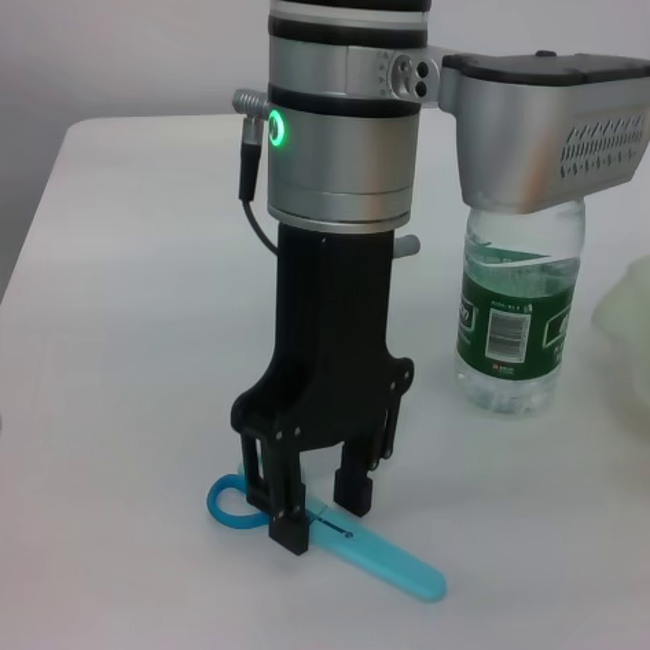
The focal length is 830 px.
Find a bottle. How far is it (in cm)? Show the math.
Position in the image: (521, 257)
Edge pixels: (461, 299), (569, 308)
Size in pixels = √((569 - 461)² + (308 - 299)²) = 108 px
Real size ≈ 5.6 cm
Distance from the camera = focal length · real size / size in pixels = 830 · 5.6 / 108 = 43.0 cm
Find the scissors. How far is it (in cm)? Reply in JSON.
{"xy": [335, 532], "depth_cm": 38.8}
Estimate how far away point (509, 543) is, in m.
0.39
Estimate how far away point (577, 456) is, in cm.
44.3
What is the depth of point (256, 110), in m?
0.30
